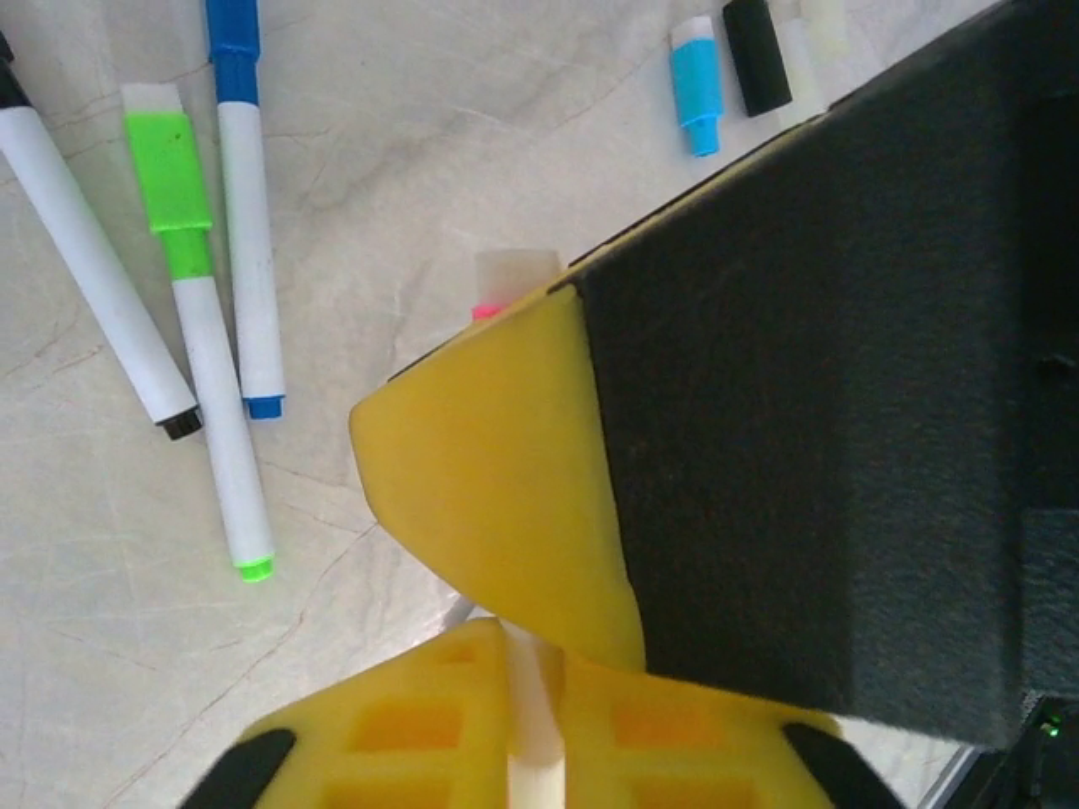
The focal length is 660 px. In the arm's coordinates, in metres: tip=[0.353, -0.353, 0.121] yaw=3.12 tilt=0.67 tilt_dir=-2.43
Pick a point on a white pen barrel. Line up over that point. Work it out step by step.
White pen barrel: at (531, 742)
Spot straight below the gripper: (346, 532)
Error right in the image ≈ -0.007 m (as if seen from straight overhead; perspective puts the point's pixel right of the landing spot)
Error up in the image ≈ -0.005 m
Image right, in the arm's axes = (cos(yaw), sin(yaw)) = (cos(3.12), sin(3.12)) = (-1.000, 0.022)
Image up, in the arm's axes = (-sin(yaw), cos(yaw)) = (-0.022, -1.000)
Move = error right × image right + error up × image up = -0.007 × (-1.000, 0.022) + (-0.005) × (-0.022, -1.000) = (0.007, 0.005) m
New position = tip + move = (0.353, -0.353) + (0.007, 0.005) = (0.360, -0.348) m
Distance to move = √(0.007² + 0.005²) = 0.009 m
Lined up already (within 0.02 m)? 0.009 < 0.02, so yes
